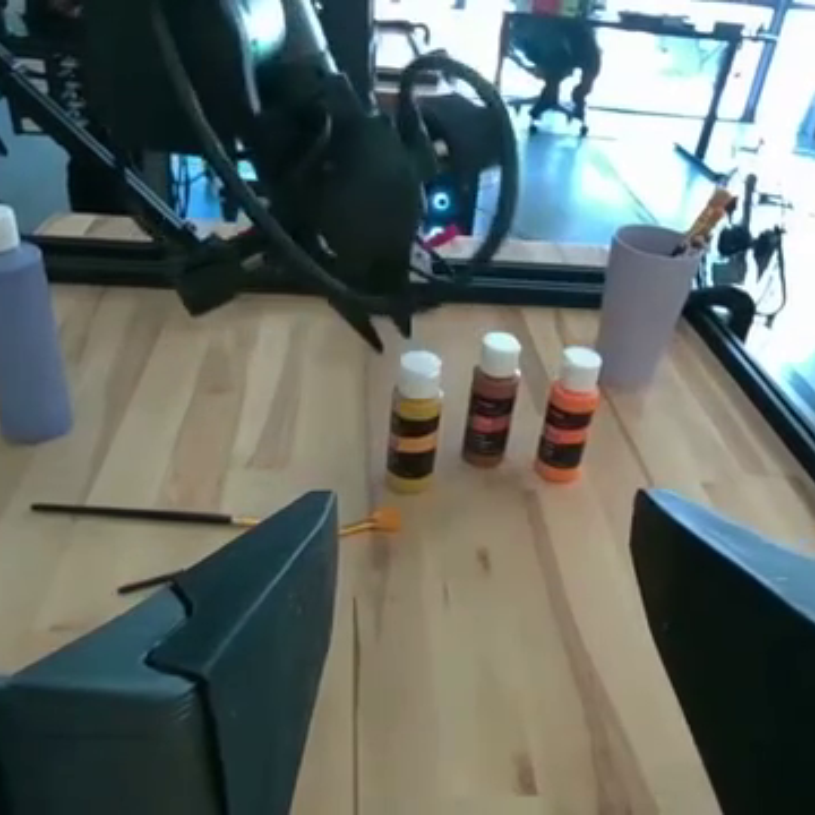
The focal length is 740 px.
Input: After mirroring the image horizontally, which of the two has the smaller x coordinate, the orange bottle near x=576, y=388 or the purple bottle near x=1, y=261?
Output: the orange bottle
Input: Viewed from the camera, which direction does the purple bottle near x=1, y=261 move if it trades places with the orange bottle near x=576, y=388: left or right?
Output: right
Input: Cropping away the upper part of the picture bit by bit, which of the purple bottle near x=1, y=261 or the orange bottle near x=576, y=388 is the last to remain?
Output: the orange bottle
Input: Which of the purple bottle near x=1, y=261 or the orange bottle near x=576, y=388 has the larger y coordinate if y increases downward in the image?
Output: the orange bottle
